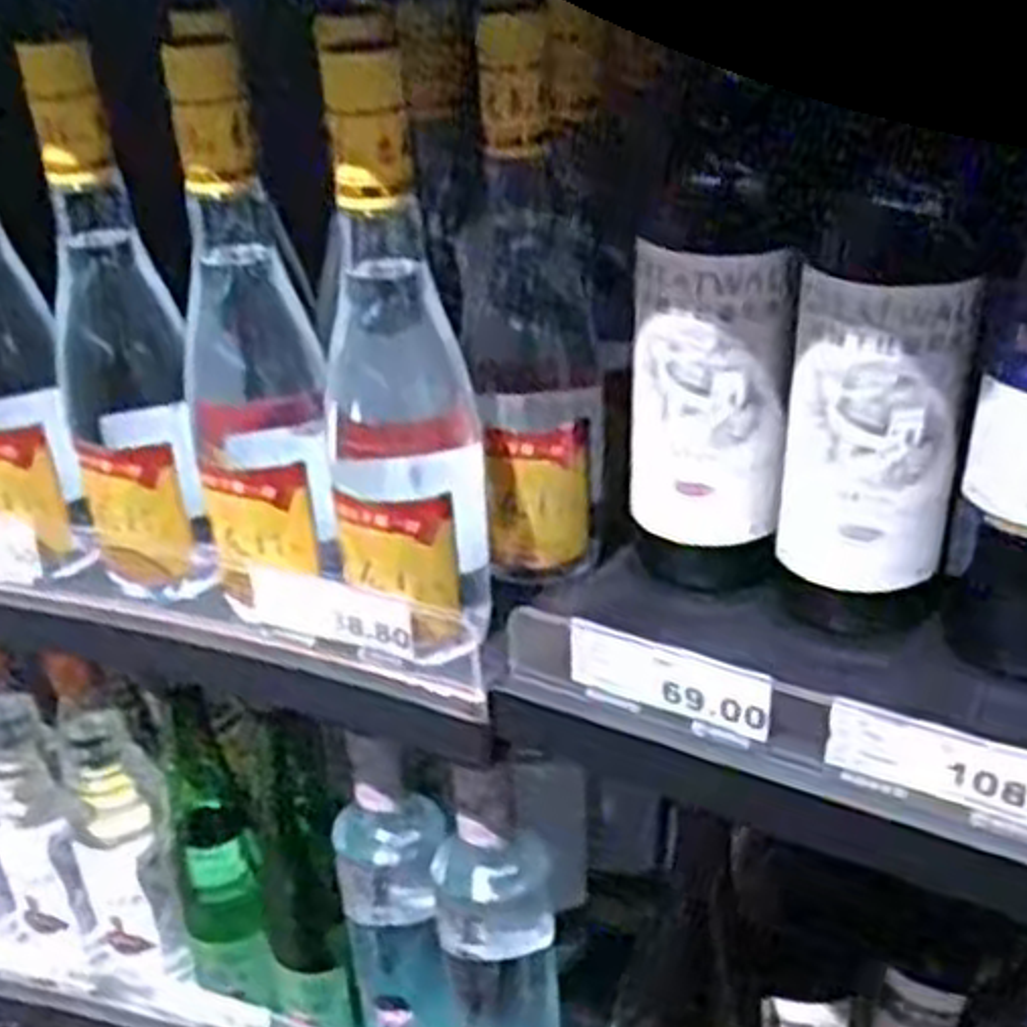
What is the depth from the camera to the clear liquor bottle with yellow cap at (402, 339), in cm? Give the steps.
Edges: (357, 12), (427, 662)
Real size parallel to the image plane ≈ 28.9 cm
Size in the image = √((427 − 357)² + (662 − 12)²) = 654 px
Focal length ≈ 1320 px
Depth = focal length × real size / size in the image = 1320 × 28.9 / 654 = 58.3 cm
